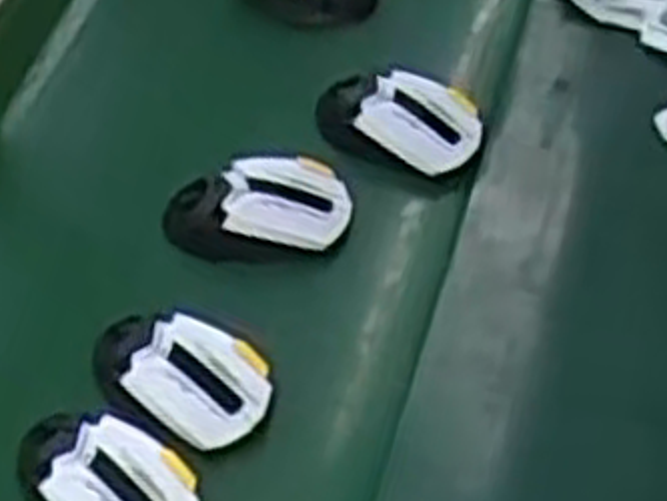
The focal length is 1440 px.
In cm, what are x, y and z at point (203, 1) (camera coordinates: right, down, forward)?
(-10.0, -19.2, 110.1)

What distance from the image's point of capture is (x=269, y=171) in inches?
36.11

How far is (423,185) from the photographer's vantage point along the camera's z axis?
3.072 ft

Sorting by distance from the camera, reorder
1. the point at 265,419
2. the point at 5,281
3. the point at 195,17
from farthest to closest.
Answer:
the point at 195,17, the point at 5,281, the point at 265,419

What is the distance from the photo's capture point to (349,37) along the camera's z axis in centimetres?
108.4

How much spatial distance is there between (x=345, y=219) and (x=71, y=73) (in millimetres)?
296

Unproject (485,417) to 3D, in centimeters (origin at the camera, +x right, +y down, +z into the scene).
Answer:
(8.7, 9.6, 83.8)

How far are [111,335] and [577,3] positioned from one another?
0.435 meters

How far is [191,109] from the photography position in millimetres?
1111

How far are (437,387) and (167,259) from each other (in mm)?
193

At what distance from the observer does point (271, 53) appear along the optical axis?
110.9cm

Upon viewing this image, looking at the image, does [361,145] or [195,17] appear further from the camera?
[195,17]

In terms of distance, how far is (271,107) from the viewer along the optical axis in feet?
3.661

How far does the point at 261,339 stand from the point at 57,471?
0.145 m

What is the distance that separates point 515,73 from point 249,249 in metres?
0.242

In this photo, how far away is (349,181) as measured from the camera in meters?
0.931

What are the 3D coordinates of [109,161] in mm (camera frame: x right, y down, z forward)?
(-177, -70, 1134)

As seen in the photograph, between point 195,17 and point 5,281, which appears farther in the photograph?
point 195,17

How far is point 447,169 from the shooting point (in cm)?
94.0

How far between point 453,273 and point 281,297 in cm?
10.9

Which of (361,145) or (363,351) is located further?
(361,145)

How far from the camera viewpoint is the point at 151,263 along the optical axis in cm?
91.1

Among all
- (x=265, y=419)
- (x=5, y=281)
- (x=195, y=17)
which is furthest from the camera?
(x=195, y=17)
